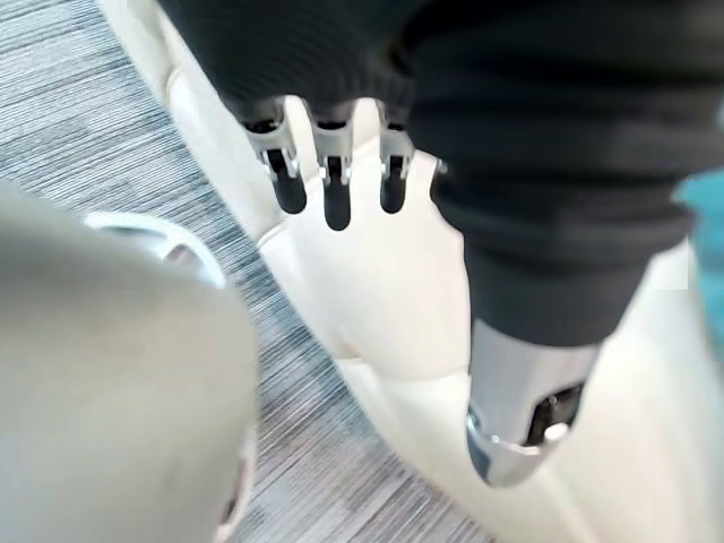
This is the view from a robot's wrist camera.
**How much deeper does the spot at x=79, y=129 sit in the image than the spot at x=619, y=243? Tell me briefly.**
I'd say 43.8cm.

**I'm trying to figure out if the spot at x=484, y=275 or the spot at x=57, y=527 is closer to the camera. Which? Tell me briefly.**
Closer: the spot at x=484, y=275

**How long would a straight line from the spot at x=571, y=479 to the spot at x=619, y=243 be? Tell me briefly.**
Roughly 24.3cm in a straight line.

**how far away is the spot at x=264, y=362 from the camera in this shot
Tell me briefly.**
56.4cm or so.

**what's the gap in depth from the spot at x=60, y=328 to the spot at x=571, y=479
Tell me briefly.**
Roughly 7.9cm farther from the camera.

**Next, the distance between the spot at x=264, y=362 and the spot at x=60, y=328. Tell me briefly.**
It comes to 43.4cm.

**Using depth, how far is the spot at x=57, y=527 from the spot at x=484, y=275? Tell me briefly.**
About 17.8cm apart.

